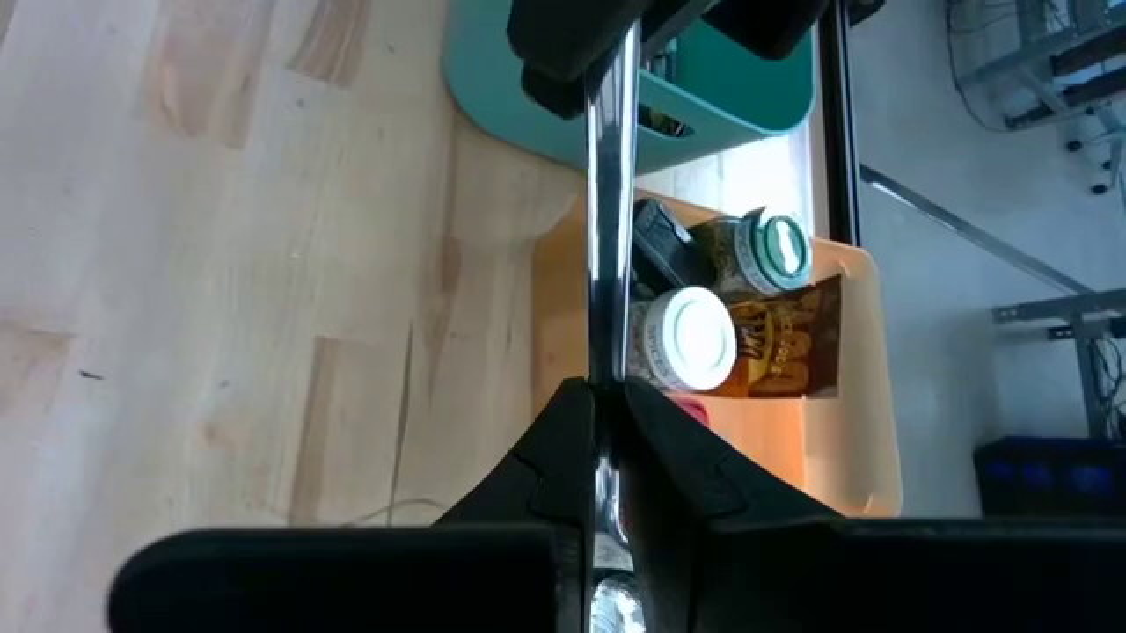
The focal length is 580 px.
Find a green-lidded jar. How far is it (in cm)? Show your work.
Position in the image: (757, 245)
Edge pixels: (714, 262), (809, 243)
Size in pixels = √((809 − 714)² + (262 − 243)²) = 97 px
Physical size ≈ 4.9 cm
Distance from the camera = focal length × physical size ÷ size in pixels = 580 × 4.9 ÷ 97 = 29.3 cm
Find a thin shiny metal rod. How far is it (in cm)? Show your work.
Position in the image: (611, 106)
Edge pixels: (600, 386), (614, 57)
Size in pixels = √((614 − 600)² + (386 − 57)²) = 329 px
Physical size ≈ 5.4 cm
Distance from the camera = focal length × physical size ÷ size in pixels = 580 × 5.4 ÷ 329 = 9.5 cm
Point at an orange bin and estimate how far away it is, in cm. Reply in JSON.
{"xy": [818, 440], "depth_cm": 43.4}
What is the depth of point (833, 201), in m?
0.509
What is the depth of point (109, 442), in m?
0.220
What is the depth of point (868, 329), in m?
0.410
